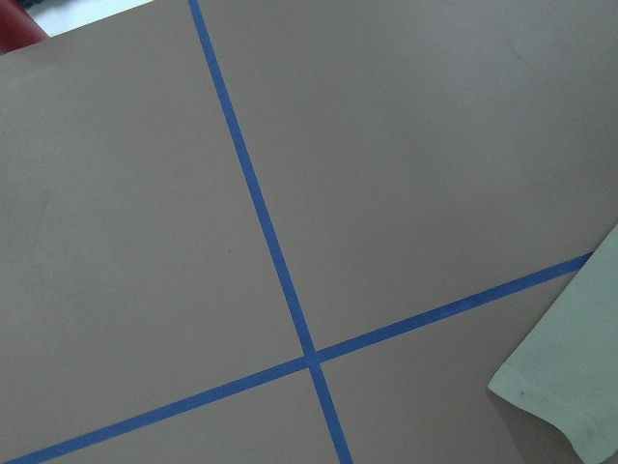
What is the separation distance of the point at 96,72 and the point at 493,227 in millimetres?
415

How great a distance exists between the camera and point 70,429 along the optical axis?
0.378m

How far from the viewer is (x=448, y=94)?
42.4 cm

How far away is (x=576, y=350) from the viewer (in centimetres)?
36.2

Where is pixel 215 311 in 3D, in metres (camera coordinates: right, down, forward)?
(-0.082, 0.067, 0.392)

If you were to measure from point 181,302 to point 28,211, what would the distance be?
17.8 centimetres

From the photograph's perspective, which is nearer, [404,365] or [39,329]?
[404,365]

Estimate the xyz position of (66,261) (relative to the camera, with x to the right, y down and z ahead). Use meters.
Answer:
(-0.224, 0.025, 0.413)

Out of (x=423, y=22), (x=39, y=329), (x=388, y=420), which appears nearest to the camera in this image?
(x=388, y=420)

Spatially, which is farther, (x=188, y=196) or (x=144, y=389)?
(x=188, y=196)

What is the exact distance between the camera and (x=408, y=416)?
0.361 meters

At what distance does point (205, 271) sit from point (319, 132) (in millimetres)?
166

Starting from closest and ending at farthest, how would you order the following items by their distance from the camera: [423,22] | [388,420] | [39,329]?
[388,420] < [39,329] < [423,22]

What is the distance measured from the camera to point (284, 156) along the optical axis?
42.2 cm

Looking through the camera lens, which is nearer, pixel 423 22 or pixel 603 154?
pixel 603 154

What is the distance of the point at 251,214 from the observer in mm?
411

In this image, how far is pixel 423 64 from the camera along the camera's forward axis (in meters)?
0.433

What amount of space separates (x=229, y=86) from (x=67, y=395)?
318 mm

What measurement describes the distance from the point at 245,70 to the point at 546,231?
31.7 cm

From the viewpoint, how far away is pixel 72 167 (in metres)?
0.434

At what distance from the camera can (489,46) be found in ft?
1.419

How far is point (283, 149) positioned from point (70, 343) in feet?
0.844

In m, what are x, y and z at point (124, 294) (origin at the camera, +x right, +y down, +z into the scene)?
(-0.166, 0.053, 0.402)
